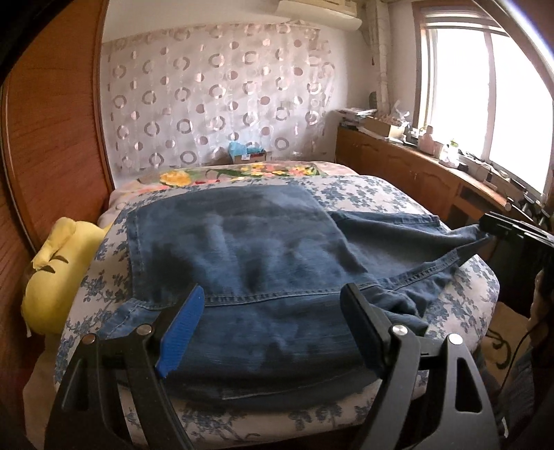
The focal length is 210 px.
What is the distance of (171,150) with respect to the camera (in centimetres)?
174.2

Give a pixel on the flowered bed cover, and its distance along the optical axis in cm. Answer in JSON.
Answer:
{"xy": [363, 194], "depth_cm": 44.5}

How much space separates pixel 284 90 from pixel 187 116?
931 mm

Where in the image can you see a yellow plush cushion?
[52, 277]

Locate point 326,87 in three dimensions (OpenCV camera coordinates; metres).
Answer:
(0.558, -1.462, 1.754)

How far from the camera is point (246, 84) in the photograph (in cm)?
160.7

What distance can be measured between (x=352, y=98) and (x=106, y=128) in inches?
100.46

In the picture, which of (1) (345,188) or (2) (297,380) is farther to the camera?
(1) (345,188)

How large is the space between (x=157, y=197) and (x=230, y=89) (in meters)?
1.697

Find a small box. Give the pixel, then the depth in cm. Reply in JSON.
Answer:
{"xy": [246, 154], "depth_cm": 182.1}

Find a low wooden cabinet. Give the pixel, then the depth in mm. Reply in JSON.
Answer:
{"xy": [415, 173], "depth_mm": 1266}

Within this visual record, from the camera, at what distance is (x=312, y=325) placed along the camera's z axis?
0.529 ft

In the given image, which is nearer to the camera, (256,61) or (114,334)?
(114,334)

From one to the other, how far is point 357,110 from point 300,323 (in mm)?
2275

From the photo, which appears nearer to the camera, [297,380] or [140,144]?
[297,380]

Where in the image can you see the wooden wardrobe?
(52, 138)

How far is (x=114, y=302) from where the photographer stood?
0.191 metres

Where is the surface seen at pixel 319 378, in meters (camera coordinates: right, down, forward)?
(0.037, 0.111, 0.131)

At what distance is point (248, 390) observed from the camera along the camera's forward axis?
12.4cm

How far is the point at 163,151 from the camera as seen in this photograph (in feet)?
5.649

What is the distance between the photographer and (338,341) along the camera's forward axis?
5.67 inches

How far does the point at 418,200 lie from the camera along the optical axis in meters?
1.291
